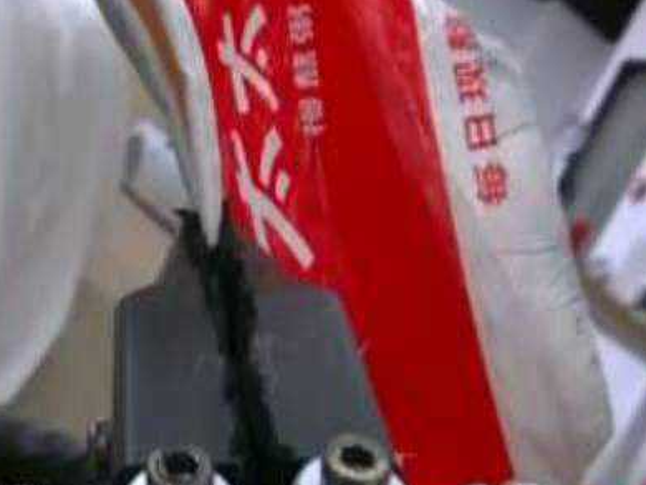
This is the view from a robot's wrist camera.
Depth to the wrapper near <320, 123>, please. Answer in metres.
0.157m

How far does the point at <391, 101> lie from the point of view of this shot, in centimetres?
16.5cm

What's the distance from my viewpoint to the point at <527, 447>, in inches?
6.6in

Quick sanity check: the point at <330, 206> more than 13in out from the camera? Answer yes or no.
no

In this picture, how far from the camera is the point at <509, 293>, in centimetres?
17.0cm

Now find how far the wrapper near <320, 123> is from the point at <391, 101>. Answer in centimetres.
1.6cm

